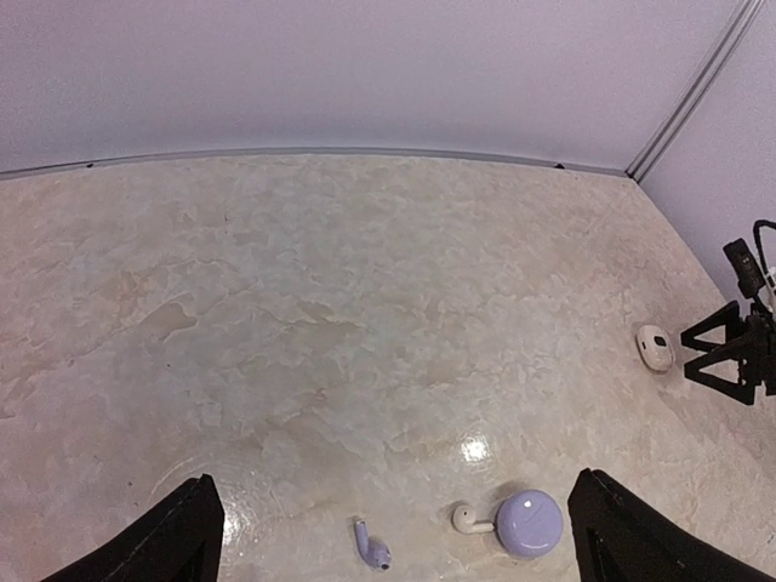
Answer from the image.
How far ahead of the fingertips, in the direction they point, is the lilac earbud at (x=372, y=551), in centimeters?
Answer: about 7.0 cm
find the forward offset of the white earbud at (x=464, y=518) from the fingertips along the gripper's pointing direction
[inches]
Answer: about 3.8 in
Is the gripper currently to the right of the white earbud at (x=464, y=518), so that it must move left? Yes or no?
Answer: no
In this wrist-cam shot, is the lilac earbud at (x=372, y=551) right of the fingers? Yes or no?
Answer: no
